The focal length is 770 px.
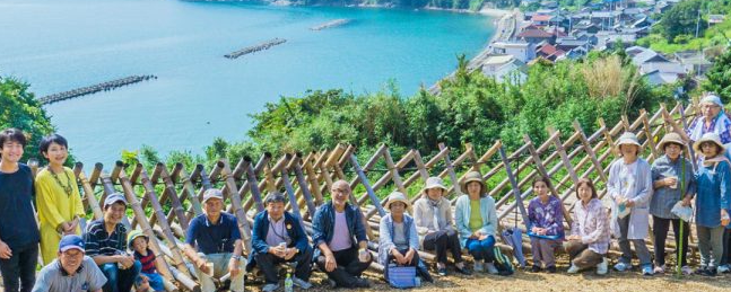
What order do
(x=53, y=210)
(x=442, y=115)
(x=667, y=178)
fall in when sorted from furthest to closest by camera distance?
(x=442, y=115), (x=667, y=178), (x=53, y=210)

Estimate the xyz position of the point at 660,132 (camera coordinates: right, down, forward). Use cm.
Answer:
(386, -18, 1010)

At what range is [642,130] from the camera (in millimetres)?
9823

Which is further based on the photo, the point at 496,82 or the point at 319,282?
the point at 496,82

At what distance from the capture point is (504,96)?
59.3ft

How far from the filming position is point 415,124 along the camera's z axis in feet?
55.6

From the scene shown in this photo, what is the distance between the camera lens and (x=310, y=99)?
74.0 ft

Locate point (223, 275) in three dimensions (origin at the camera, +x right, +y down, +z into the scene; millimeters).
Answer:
(-1087, 991, 5925)

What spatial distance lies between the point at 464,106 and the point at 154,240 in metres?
11.9

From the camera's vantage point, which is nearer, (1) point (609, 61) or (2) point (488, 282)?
(2) point (488, 282)

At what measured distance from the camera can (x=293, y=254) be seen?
6039 mm

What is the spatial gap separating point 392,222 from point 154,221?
2.15 m

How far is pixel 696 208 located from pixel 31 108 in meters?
24.8

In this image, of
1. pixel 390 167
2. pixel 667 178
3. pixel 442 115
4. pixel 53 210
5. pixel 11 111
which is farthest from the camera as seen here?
pixel 11 111

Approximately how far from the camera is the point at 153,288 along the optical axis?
5.68 m

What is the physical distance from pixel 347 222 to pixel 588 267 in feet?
6.93

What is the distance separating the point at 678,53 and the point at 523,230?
50.0m

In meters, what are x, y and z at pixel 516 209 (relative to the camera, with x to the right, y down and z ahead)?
(1.58, 0.66, 8.07)

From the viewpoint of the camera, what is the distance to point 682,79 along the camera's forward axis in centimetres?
3689

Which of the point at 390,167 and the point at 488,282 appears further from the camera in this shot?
the point at 390,167

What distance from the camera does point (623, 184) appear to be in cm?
638

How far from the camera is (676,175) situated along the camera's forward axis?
619 centimetres

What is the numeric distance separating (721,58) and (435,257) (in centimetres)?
2031
